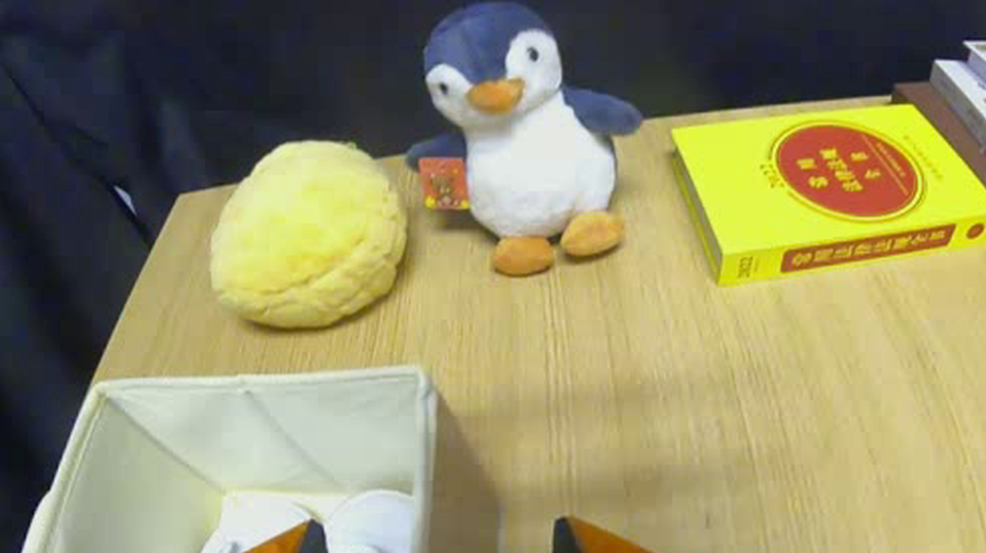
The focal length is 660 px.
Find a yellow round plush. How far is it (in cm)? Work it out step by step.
Pixel: (310, 232)
Opposite edges: (210, 236), (407, 236)
Size in the image = 407 - 210 = 197 px
Real size: about 15.2 cm
Depth = focal length * real size / size in the image = 660 * 15.2 / 197 = 50.9 cm
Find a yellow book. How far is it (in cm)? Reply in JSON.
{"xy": [830, 190], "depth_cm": 46.6}
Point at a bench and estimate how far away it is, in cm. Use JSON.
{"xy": [860, 463], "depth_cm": 33.7}
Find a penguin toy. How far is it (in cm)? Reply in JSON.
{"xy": [524, 143], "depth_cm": 47.7}
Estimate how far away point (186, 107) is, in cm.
86.0
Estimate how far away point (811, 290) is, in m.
0.444
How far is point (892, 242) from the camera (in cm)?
42.9
